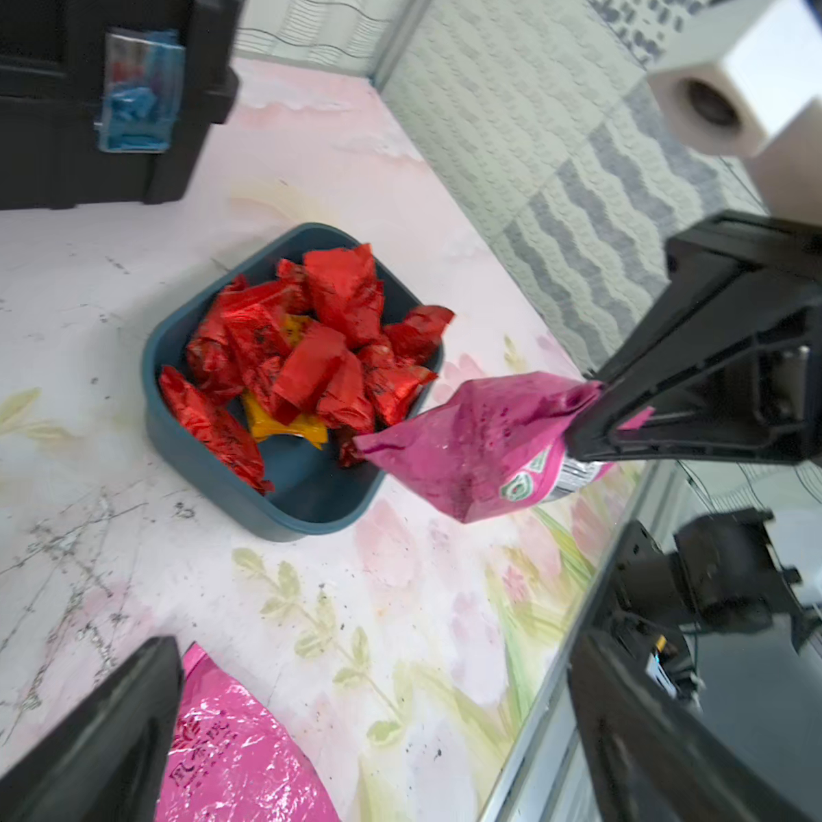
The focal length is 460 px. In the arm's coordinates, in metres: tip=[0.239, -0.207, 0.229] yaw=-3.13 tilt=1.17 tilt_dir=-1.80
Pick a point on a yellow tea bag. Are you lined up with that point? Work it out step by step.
Yellow tea bag: at (274, 428)
Where the gripper would land if lowered straight down: (195, 720)
Gap right in the picture ≈ 0.018 m
Gap up in the picture ≈ 0.163 m
Picture right, in the arm's axes = (cos(yaw), sin(yaw)) = (cos(-3.13), sin(-3.13)) = (-1.000, -0.012)
Picture up, in the arm's axes = (-sin(yaw), cos(yaw)) = (0.012, -1.000)
Move = gap right × picture right + gap up × picture up = 0.018 × (-1.000, -0.012) + 0.163 × (0.012, -1.000) = (-0.016, -0.163) m
New position = tip + move = (0.239, -0.207) + (-0.016, -0.163) = (0.223, -0.370) m
Length of the move = √((-0.016)² + (-0.163)²) = 0.164 m
Lined up (within 0.02 m)? 0.164 ≥ 0.02, so no
